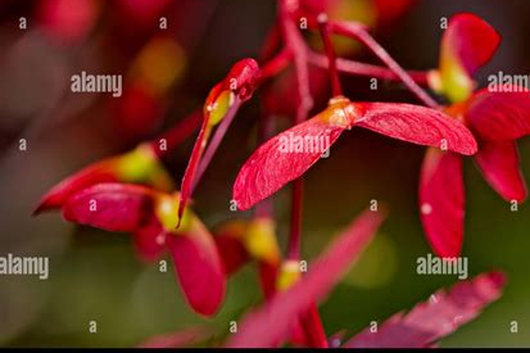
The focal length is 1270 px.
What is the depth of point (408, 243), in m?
0.163
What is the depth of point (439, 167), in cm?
14.9
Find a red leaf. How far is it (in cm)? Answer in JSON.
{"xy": [434, 315], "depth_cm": 15.3}
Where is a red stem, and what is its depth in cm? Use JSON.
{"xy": [365, 68], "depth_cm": 15.3}
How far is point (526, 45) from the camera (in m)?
0.161
